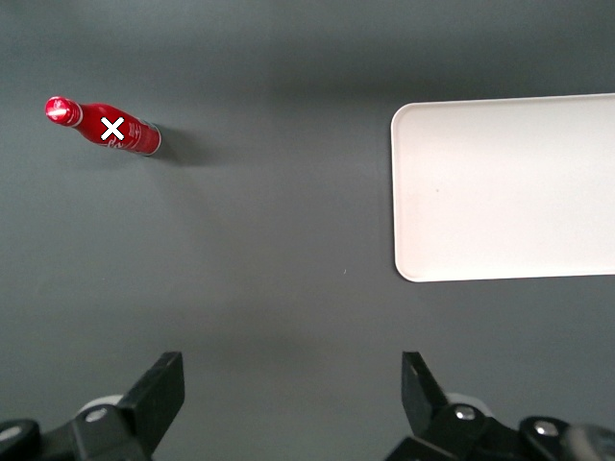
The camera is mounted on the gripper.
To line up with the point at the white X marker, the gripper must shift left.
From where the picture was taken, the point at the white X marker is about 451 mm away.
